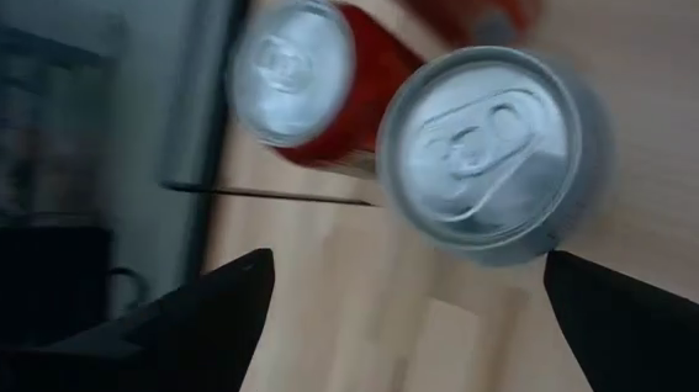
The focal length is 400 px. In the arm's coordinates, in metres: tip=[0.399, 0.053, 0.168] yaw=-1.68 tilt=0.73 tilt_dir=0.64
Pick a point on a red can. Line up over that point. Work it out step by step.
Red can: at (321, 67)
Going straight down, the gripper lands at: (531, 267)
Offset right in the picture ≈ -0.022 m
Offset up in the picture ≈ 0.060 m
Picture right, in the arm's axes = (cos(yaw), sin(yaw)) = (cos(-1.68), sin(-1.68)) = (-0.109, -0.994)
Picture up, in the arm's axes = (-sin(yaw), cos(yaw)) = (0.994, -0.109)
Move = offset right * picture right + offset up * picture up = -0.022 * (-0.109, -0.994) + 0.060 * (0.994, -0.109) = (0.062, 0.015) m
Target = tip + move = (0.399, 0.053) + (0.062, 0.015) = (0.461, 0.068) m
Distance to move = sqrt(0.062^2 + 0.015^2) = 0.064 m
Already lined up (within 0.02 m)? 0.064 >= 0.02, so no
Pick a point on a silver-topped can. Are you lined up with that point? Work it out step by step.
Silver-topped can: at (496, 146)
Going straight down, the gripper lands at: (531, 267)
Offset right in the picture ≈ 0.027 m, ignoring height (the point only appears left of the landing spot because of the viewpoint)
Offset up in the picture ≈ 0.028 m
Picture right, in the arm's axes = (cos(yaw), sin(yaw)) = (cos(-1.68), sin(-1.68)) = (-0.109, -0.994)
Picture up, in the arm's axes = (-sin(yaw), cos(yaw)) = (0.994, -0.109)
Move = offset right * picture right + offset up * picture up = 0.027 * (-0.109, -0.994) + 0.028 * (0.994, -0.109) = (0.025, -0.030) m
Target = tip + move = (0.399, 0.053) + (0.025, -0.030) = (0.424, 0.023) m
Distance to move = sqrt(0.025^2 + (-0.030)^2) = 0.039 m
Lined up (within 0.02 m)? 0.039 >= 0.02, so no
